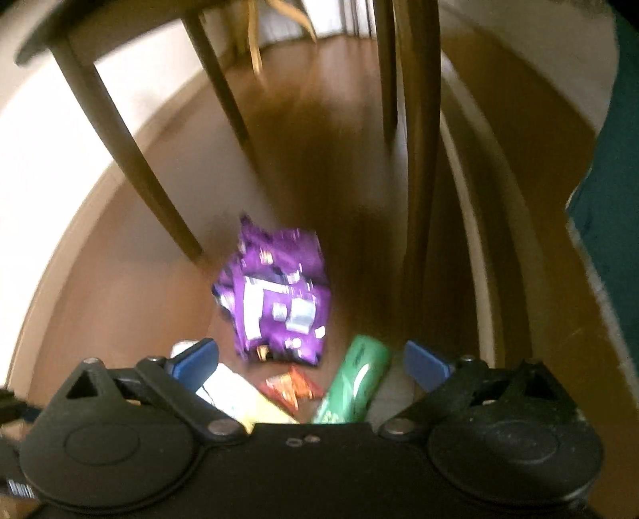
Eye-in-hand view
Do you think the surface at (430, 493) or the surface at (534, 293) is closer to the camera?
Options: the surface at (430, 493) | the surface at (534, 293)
the surface at (430, 493)
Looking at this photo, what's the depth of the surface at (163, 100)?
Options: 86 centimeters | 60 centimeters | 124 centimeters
86 centimeters
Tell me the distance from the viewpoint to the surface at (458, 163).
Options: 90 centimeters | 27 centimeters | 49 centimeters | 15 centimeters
49 centimeters
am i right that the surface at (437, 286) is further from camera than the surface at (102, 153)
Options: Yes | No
No
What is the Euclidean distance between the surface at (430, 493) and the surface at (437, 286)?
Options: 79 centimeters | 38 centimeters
38 centimeters
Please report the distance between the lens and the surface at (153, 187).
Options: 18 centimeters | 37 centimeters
37 centimeters
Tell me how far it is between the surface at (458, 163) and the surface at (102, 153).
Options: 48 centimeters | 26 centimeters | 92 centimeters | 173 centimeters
92 centimeters
